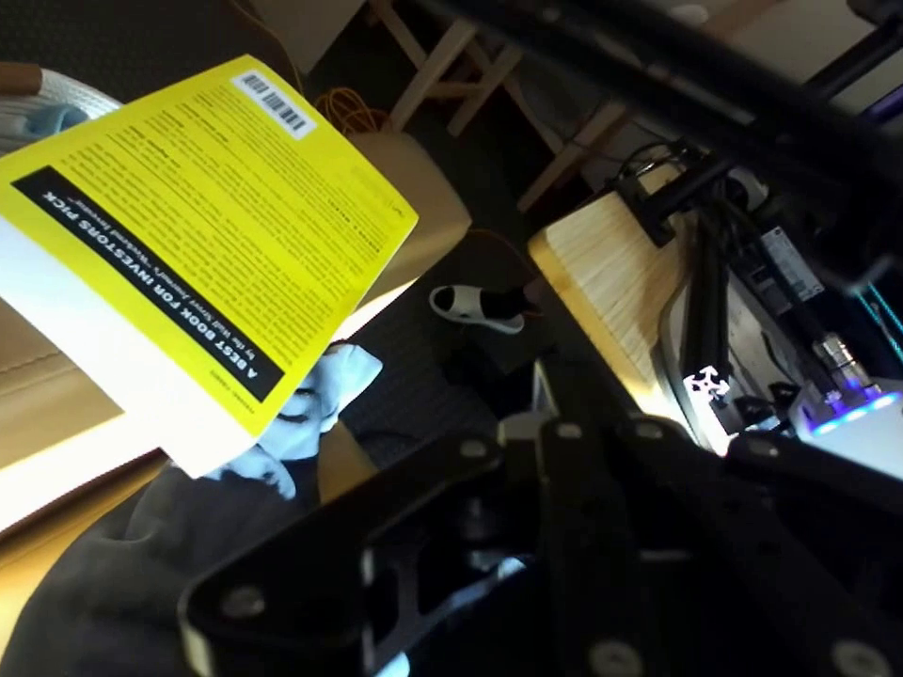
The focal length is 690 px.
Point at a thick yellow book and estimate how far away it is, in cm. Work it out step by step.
Position in the image: (210, 244)
Endpoints: (74, 127), (320, 354)
Apparent span = sqrt((320 - 74)**2 + (354 - 127)**2) = 335 px
Physical span ~ 13.7 cm
Distance = focal length * physical span / apparent span = 690 * 13.7 / 335 = 28.2 cm
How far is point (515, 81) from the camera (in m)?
2.301
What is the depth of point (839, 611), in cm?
7.5
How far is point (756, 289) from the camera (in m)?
0.855
